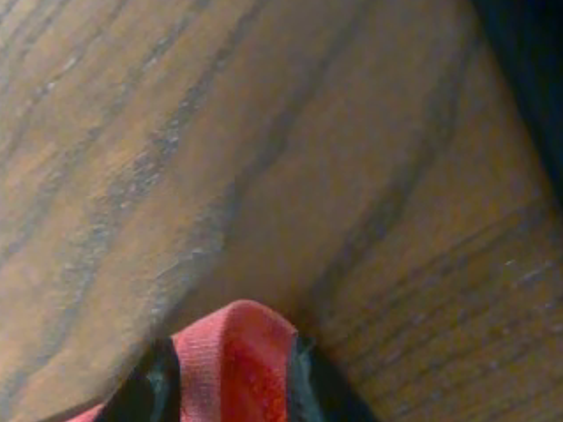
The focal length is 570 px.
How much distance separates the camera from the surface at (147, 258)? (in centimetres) 12.0 centimetres.
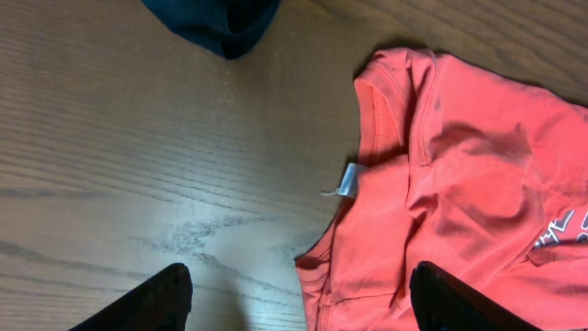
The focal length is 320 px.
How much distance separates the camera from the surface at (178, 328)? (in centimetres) 9.2 centimetres.
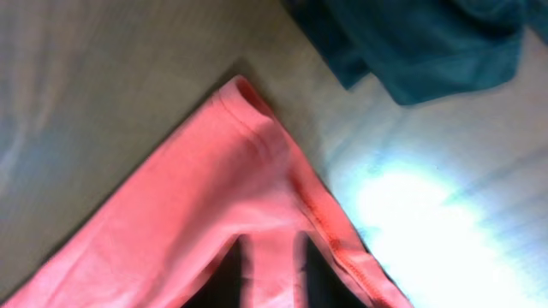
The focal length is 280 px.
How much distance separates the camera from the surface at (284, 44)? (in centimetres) 14.5 centimetres.
